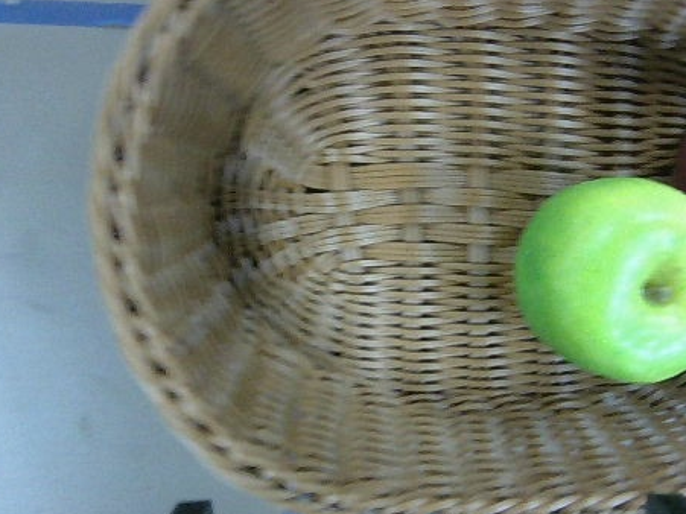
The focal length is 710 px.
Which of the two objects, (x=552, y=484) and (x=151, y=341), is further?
(x=552, y=484)

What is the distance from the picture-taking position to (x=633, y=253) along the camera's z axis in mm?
244

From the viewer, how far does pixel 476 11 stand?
0.936 feet

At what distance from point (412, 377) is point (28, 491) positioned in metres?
0.19

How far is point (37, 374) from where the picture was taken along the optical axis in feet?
1.08

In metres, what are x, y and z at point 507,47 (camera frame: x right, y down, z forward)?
(0.069, -0.088, 0.296)

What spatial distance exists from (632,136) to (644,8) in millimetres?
53

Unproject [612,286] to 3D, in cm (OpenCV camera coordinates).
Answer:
(9.5, 1.0, 24.6)

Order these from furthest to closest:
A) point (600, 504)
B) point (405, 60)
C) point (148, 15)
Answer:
point (405, 60)
point (600, 504)
point (148, 15)

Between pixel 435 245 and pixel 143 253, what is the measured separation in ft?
0.41

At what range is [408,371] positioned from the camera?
12.33 inches

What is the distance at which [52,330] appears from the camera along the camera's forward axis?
0.33 meters

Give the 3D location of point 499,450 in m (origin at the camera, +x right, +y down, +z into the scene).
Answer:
(0.064, 0.079, 0.285)

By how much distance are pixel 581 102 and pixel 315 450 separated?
0.18m

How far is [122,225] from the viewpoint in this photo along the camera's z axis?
0.24 m

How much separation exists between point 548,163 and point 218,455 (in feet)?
0.60

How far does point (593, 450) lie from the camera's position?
289mm

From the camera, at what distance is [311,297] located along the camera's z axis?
0.31 meters

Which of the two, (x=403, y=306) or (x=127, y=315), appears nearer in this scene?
(x=127, y=315)

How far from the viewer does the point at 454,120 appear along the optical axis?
0.30 m

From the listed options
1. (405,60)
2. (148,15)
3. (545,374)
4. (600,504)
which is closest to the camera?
(148,15)

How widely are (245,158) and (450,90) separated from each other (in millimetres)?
91

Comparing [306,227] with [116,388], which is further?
[116,388]
